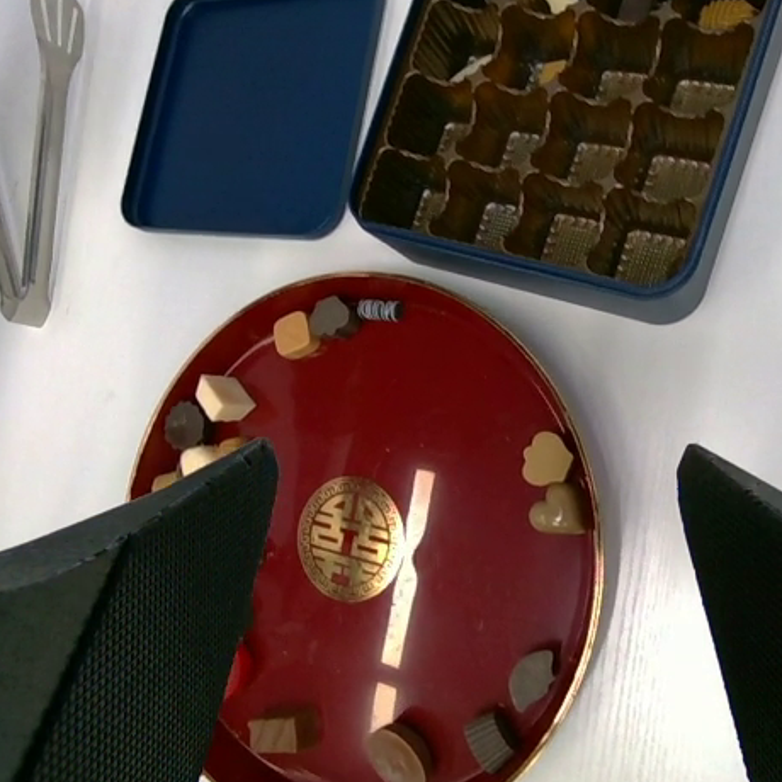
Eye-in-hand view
**Is the blue lid lost if only the right half of the frame is kept? Answer in JSON.**
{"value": "yes"}

**Turning the photo upside down by flipping it top to bottom, on which side would the blue lid appear, right or left? Answer in JSON.**
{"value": "left"}

**Which direction, left or right, do you sweep the gold emblem to get it farther from the gripper, as the camera sees it? Answer in JSON.**
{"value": "left"}

